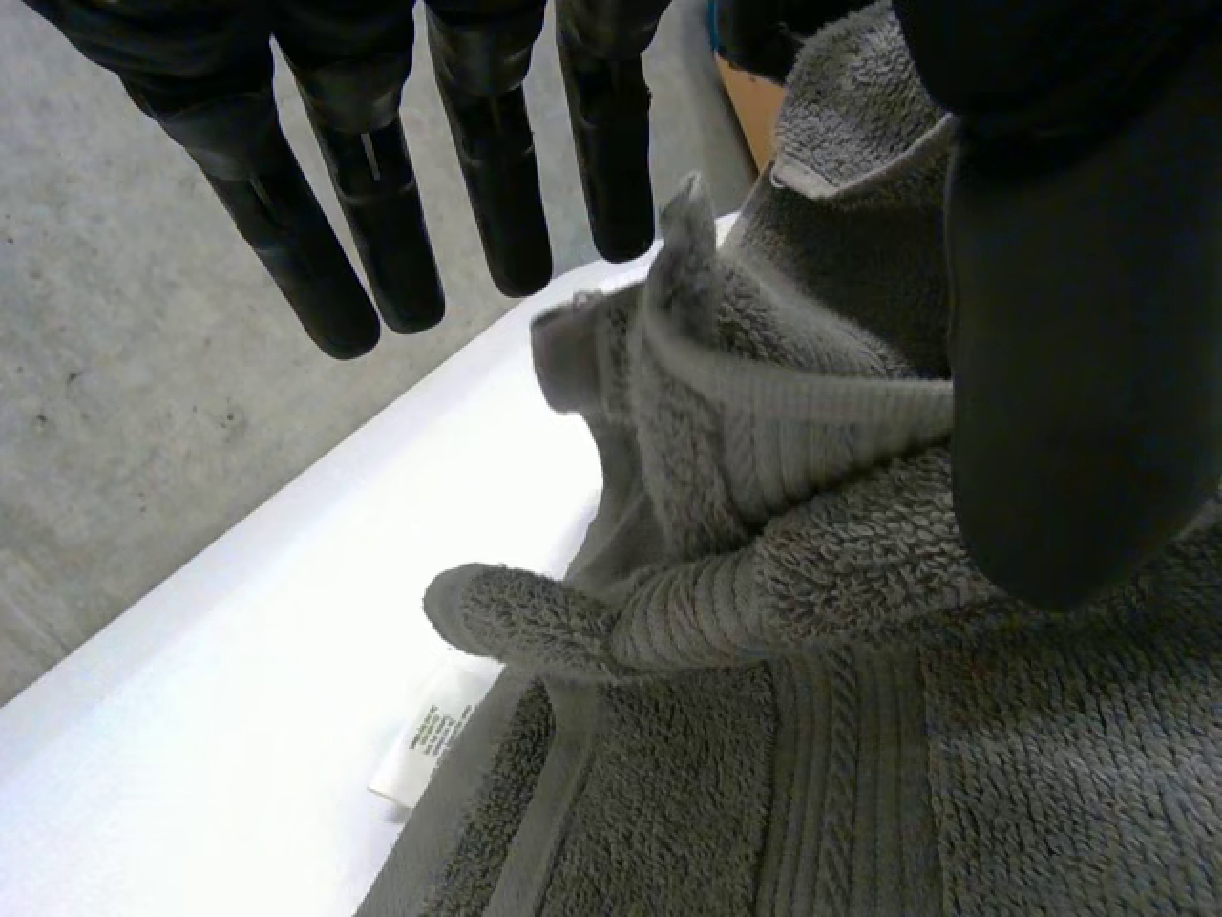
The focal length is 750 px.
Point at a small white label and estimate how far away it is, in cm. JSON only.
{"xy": [455, 688], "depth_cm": 24.2}
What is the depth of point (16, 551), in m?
0.54
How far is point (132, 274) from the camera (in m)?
0.61
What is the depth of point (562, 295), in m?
0.81
